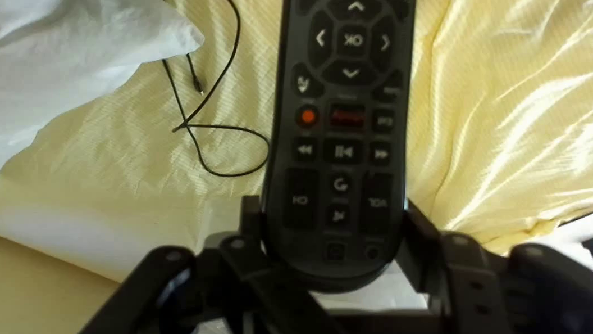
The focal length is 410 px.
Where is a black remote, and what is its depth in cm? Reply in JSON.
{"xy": [341, 132], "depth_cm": 13.7}
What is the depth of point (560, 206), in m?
0.912
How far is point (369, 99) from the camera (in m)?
0.137
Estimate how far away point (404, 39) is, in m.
0.136
